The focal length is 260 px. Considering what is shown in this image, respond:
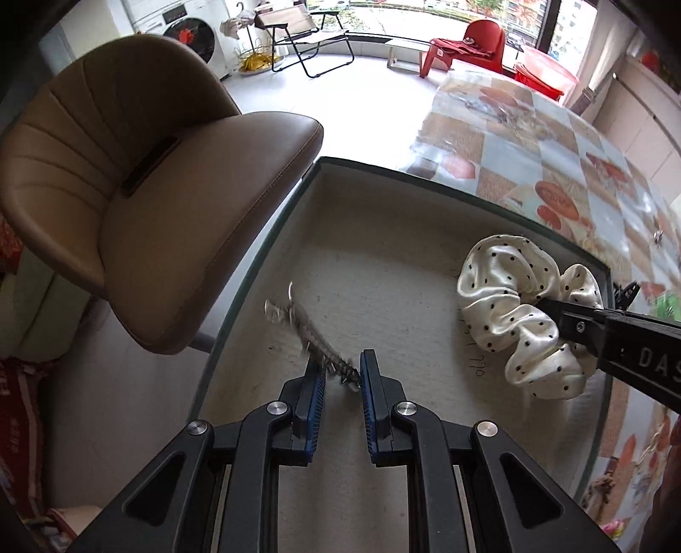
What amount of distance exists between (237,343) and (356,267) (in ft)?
0.251

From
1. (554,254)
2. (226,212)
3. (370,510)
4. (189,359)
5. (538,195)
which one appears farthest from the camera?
(189,359)

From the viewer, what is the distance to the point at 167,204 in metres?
0.348

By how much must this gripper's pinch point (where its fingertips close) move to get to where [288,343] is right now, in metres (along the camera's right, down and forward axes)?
(-0.029, -0.007, 0.005)

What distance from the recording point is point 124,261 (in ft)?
1.055

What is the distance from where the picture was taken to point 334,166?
0.468 ft

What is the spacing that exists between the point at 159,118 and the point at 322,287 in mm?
628

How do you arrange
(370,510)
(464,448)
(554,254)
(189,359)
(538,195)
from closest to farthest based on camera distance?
1. (464,448)
2. (370,510)
3. (554,254)
4. (538,195)
5. (189,359)

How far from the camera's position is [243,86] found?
52.16 inches

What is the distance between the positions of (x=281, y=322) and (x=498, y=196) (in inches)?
7.18

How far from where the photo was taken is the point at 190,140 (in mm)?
412

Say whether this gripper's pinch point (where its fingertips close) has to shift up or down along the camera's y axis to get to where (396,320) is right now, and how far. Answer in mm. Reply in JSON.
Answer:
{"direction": "up", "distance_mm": 19}

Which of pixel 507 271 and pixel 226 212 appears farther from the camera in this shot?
pixel 226 212

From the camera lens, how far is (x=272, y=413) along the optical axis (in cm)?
7.5

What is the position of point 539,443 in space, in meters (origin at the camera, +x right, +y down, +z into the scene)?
(0.117, 0.091, 0.104)

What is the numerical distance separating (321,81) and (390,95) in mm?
462

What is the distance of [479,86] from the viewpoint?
0.233 meters

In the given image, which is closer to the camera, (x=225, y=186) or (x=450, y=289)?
(x=450, y=289)

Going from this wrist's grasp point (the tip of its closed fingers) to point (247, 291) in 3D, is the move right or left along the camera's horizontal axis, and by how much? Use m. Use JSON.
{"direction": "left", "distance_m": 0.045}

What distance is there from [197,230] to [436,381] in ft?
1.142

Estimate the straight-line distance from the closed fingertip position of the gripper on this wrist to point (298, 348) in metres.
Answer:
0.024

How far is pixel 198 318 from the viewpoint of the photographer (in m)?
0.320

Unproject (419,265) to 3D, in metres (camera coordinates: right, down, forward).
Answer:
(0.043, -0.014, 0.146)

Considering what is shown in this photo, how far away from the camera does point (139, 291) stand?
29.7cm

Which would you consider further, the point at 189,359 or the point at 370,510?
the point at 189,359

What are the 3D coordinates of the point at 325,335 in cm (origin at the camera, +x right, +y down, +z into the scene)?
(-0.9, 2.3, 13.5)

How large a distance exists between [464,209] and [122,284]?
0.455 meters
